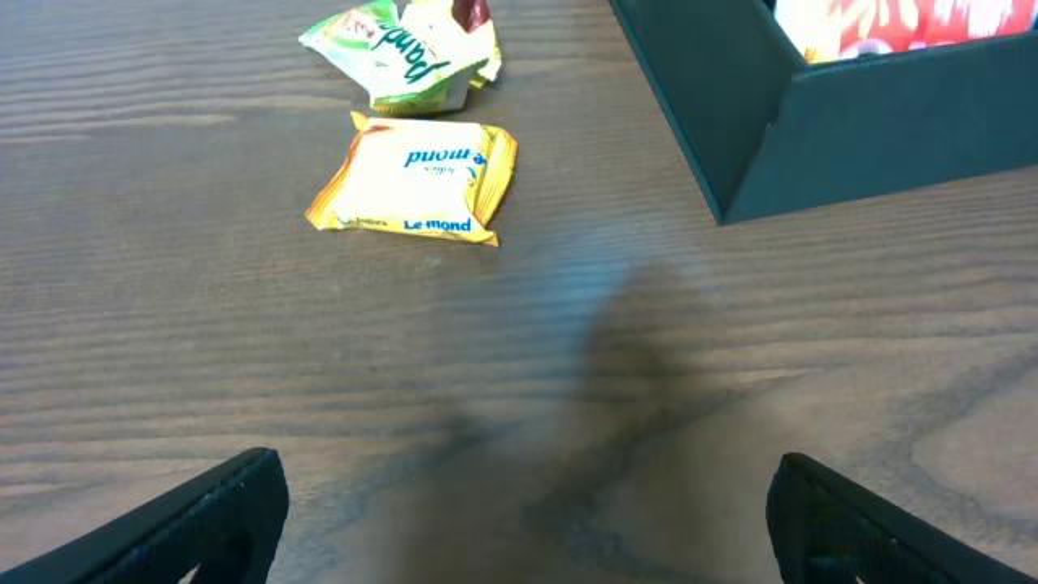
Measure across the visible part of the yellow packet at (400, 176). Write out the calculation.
Physical size ~ 7.0 cm
Edge pixels: (340, 171), (505, 186)
Size in the image = sqrt((505 - 340)**2 + (186 - 171)**2) = 166 px
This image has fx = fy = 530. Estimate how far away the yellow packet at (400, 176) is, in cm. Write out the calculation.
Depth = focal length * physical size / size in the image = 530 * 7.0 / 166 = 22.3 cm
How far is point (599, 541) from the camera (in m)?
0.168
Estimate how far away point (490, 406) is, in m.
0.192
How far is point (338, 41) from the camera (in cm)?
28.3
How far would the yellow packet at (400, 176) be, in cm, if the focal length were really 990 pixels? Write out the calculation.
Depth = focal length * physical size / size in the image = 990 * 7.0 / 166 = 41.7 cm
